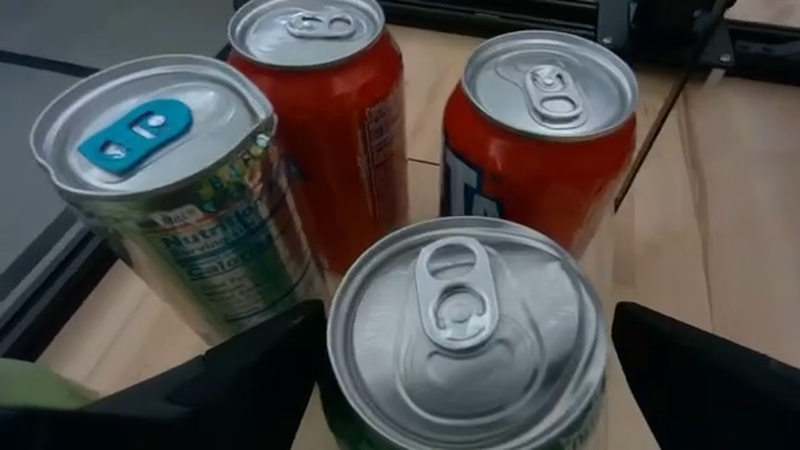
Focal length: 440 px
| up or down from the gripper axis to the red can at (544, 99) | Up. |
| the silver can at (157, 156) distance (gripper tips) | 84 mm. |
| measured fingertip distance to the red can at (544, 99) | 68 mm. |
